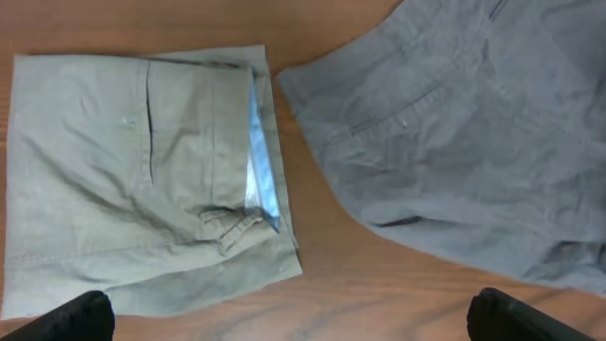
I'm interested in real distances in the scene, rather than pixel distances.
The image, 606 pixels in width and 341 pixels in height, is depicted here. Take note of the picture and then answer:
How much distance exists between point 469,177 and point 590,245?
0.152 metres

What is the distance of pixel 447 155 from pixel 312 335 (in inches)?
9.86

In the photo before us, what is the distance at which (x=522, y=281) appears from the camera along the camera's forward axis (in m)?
0.416

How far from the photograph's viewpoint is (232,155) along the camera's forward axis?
40.0 cm

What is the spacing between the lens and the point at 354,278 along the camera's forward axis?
0.408 m

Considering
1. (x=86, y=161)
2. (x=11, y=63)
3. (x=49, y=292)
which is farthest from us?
(x=11, y=63)

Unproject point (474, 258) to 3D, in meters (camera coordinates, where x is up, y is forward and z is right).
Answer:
(-0.096, 0.419, 0.187)

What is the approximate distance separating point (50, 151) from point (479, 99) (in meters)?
0.482

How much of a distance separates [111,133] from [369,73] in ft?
0.982

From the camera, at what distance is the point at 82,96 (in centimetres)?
39.2

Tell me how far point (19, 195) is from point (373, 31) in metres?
0.432

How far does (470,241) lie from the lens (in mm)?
423

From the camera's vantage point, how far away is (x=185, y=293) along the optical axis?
381mm

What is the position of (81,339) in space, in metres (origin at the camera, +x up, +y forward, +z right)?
(-0.036, 0.080, -0.048)

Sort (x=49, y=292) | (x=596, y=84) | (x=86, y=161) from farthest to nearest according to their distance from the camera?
1. (x=596, y=84)
2. (x=86, y=161)
3. (x=49, y=292)

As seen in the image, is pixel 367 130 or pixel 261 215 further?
pixel 367 130

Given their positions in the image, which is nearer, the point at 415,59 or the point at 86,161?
the point at 86,161

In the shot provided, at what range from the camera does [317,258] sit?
410 mm

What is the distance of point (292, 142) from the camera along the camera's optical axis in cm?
43.7

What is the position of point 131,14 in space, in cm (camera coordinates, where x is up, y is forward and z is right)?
(19.2, 46.3, -21.1)

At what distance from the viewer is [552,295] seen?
41.5cm

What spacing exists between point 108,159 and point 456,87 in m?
0.404

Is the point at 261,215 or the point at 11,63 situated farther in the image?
the point at 11,63
